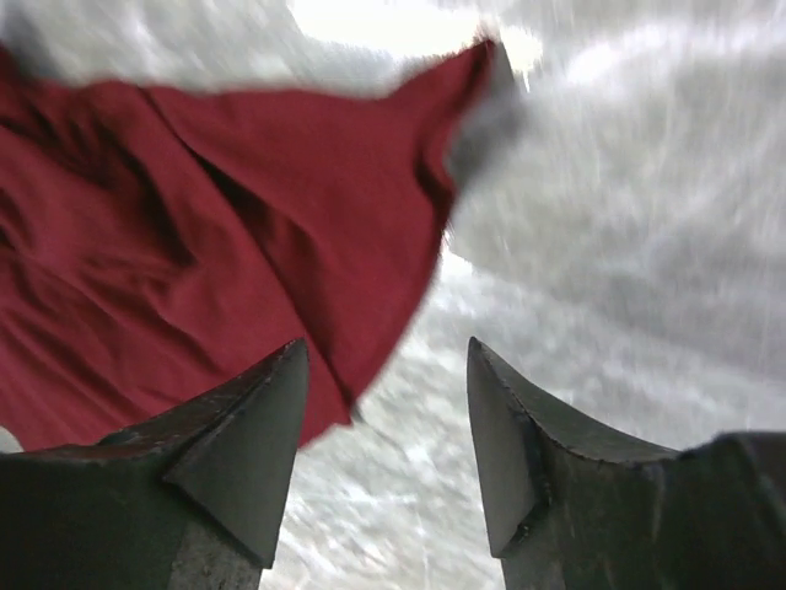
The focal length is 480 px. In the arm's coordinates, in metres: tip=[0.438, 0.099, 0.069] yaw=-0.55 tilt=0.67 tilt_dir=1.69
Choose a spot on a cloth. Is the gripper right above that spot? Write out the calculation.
Cloth: pixel (187, 232)
Going straight down, the gripper lands at: (450, 295)
Error right in the image ≈ -0.121 m
Error up in the image ≈ 0.017 m
Image right, in the arm's axes = (cos(yaw), sin(yaw)) = (cos(-0.55), sin(-0.55)) = (0.853, -0.523)
Image up, in the arm's axes = (-sin(yaw), cos(yaw)) = (0.523, 0.853)
Move = error right × image right + error up × image up = -0.121 × (0.853, -0.523) + 0.017 × (0.523, 0.853) = (-0.094, 0.078) m
New position = tip + move = (0.438, 0.099) + (-0.094, 0.078) = (0.344, 0.177) m
Length of the move = √((-0.094)² + 0.078²) = 0.122 m
Lined up (within 0.02 m)? 0.122 ≥ 0.02, so no
